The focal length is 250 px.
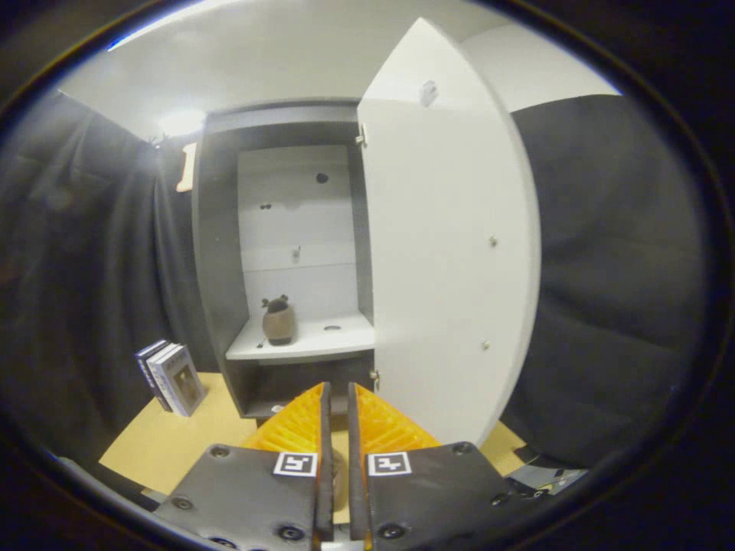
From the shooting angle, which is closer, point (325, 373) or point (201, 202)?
point (201, 202)

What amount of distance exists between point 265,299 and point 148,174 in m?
0.950

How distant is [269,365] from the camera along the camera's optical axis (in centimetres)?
74.4

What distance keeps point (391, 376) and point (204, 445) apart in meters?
0.577

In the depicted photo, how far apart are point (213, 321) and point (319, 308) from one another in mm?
369

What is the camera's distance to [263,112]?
37.8 centimetres

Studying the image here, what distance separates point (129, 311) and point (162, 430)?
1.926ft

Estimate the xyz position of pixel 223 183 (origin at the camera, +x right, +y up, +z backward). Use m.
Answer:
(-0.349, 0.268, -0.507)

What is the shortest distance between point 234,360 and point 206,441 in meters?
0.331

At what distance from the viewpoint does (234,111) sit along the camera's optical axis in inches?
13.97

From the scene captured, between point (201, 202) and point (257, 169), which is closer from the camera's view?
point (201, 202)

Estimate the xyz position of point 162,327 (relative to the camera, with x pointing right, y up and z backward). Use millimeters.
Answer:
(-891, -253, -808)

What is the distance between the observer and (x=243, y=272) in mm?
678

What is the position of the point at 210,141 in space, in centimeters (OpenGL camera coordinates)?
(-32.2, 33.4, -38.1)

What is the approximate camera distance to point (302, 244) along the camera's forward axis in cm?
72.6

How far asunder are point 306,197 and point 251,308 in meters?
0.428

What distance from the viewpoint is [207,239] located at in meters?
0.430

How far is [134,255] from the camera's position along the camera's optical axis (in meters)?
0.710

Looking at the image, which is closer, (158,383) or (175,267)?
(158,383)

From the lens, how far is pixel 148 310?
75.5cm

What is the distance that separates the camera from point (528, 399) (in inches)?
31.82
